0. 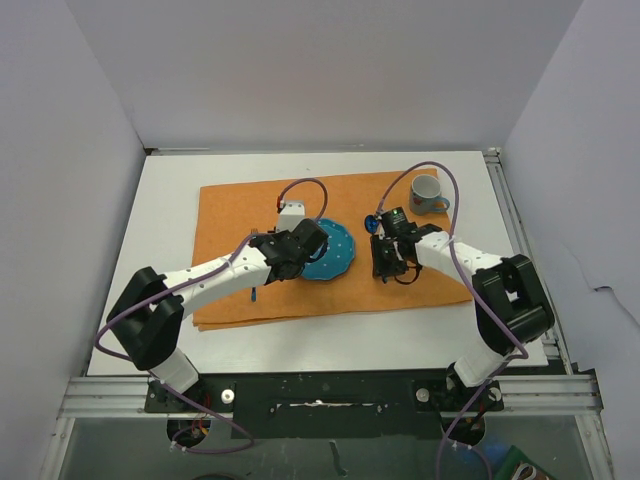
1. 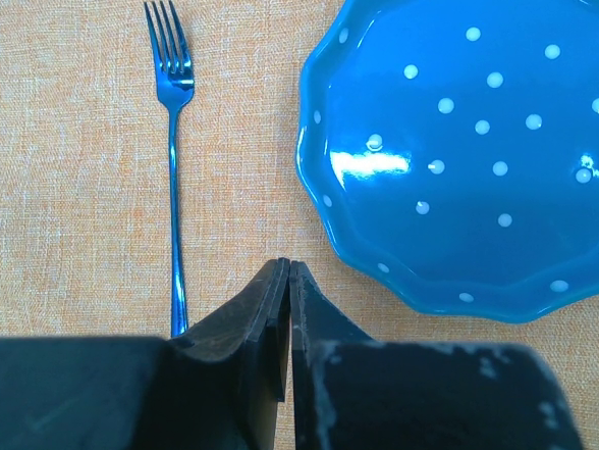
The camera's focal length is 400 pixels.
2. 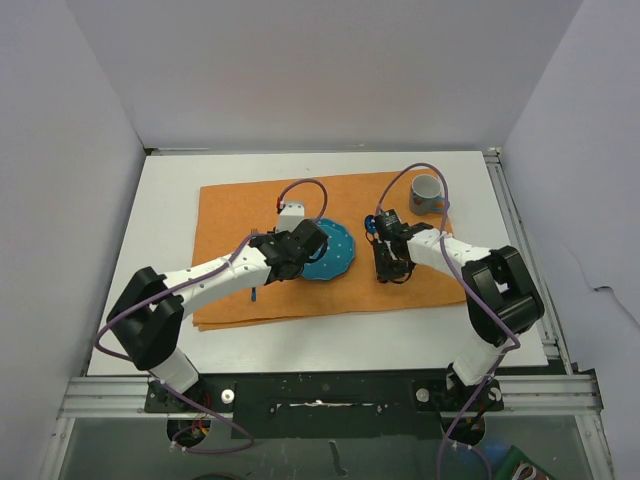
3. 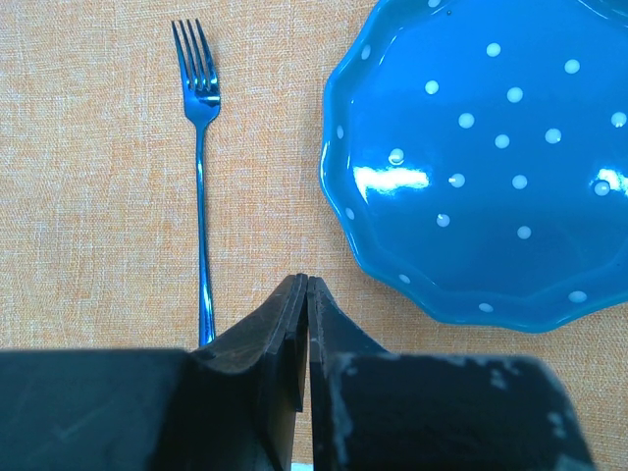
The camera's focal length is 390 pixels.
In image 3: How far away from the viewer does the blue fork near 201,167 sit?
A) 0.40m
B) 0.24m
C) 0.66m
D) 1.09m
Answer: B)
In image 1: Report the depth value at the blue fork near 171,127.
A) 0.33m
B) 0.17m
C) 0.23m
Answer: C)
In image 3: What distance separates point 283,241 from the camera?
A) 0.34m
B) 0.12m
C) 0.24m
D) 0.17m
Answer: C)
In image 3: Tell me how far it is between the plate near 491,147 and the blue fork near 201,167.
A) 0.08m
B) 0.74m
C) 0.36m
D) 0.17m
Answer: D)
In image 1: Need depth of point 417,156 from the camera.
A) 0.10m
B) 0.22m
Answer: B)
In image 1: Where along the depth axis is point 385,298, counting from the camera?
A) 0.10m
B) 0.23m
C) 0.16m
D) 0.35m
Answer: B)
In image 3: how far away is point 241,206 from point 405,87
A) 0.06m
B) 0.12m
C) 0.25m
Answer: B)
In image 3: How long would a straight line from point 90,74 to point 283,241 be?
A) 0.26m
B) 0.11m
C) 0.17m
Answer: C)
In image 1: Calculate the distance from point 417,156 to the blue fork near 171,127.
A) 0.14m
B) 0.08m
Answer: A)
